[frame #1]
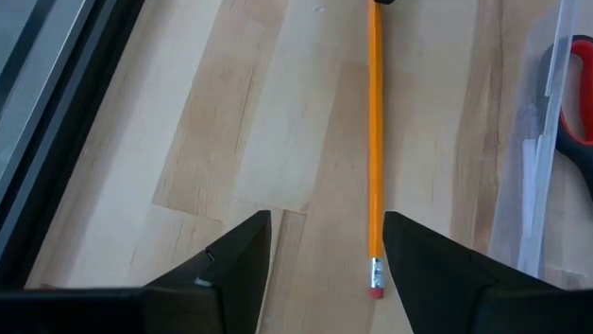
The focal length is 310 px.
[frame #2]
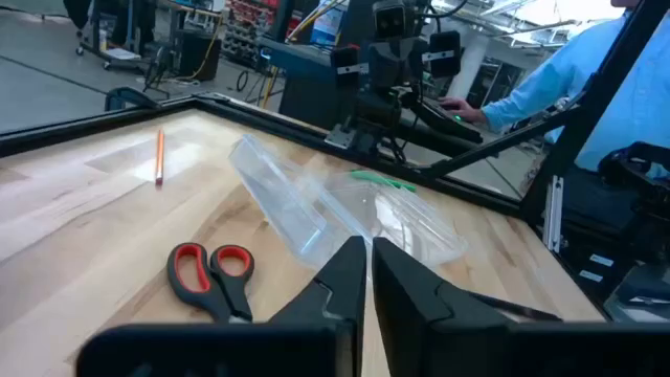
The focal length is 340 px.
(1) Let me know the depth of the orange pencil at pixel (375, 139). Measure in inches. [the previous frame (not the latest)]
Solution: The camera is 6.7 inches from the orange pencil at pixel (375, 139).
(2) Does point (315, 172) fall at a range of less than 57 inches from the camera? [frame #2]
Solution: yep
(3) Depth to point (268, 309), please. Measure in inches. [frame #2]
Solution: 11.1 inches, roughly.
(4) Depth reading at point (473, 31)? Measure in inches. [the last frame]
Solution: The camera is 157.0 inches from point (473, 31).
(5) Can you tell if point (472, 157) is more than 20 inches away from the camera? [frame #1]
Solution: nope
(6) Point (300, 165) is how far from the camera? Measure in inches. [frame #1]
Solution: About 6.8 inches.
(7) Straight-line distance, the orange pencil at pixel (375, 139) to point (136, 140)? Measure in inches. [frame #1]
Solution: I get 5.5 inches.
